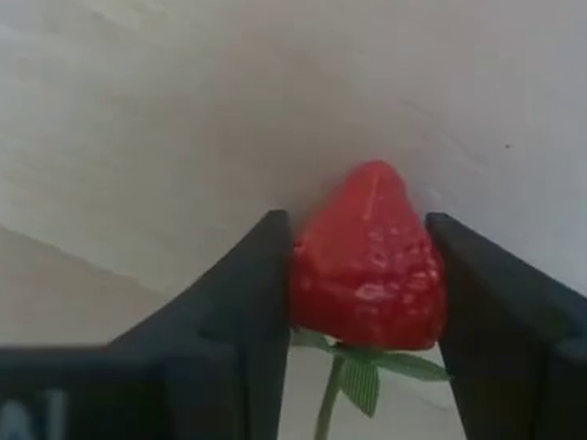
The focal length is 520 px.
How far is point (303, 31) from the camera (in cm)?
10.2
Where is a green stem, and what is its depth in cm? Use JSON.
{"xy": [331, 398], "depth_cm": 11.2}
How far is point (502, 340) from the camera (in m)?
0.072
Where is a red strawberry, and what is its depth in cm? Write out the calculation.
Position in the image: (368, 269)
Opposite edges: (294, 255), (439, 255)
Span in pixels = 439 − 294 = 145 px
Real span ≈ 2.4 cm
Depth = focal length × real span ÷ span in pixels = 520 × 2.4 ÷ 145 = 8.6 cm
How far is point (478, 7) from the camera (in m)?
0.104
